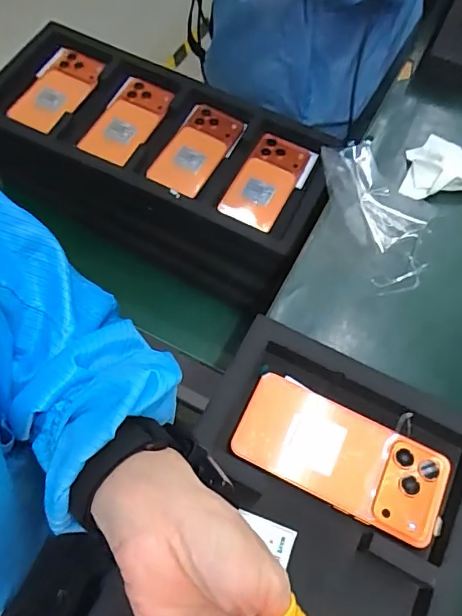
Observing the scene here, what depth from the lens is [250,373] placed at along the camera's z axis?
41.8 centimetres

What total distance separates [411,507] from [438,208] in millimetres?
311

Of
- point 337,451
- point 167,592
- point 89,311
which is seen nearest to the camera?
point 167,592

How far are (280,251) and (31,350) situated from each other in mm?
375

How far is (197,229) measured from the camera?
65.8 cm

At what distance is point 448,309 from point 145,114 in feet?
1.59

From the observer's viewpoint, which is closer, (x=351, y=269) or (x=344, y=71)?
(x=351, y=269)

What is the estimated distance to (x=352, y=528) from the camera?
0.38 metres

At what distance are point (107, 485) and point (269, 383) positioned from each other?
198 millimetres

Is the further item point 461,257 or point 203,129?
point 203,129

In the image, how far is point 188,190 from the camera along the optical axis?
2.204 feet

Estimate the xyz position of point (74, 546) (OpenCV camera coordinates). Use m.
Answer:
(-0.145, 0.220, 0.437)

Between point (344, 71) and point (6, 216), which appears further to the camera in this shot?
point (344, 71)

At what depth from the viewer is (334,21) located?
720 mm

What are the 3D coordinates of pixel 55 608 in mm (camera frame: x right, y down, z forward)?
(-152, 259, 405)

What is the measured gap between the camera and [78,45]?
71.9cm

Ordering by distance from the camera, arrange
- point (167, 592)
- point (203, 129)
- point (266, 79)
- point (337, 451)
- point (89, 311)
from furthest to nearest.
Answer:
point (266, 79), point (203, 129), point (337, 451), point (89, 311), point (167, 592)

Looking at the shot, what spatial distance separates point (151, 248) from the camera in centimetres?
71.3

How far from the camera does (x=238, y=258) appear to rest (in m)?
0.67

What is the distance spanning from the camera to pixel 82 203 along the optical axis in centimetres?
68.6

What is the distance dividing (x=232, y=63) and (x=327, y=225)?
21.01 inches

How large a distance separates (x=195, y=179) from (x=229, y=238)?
0.10 metres

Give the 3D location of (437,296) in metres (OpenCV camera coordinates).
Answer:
(0.198, -0.010, 0.497)
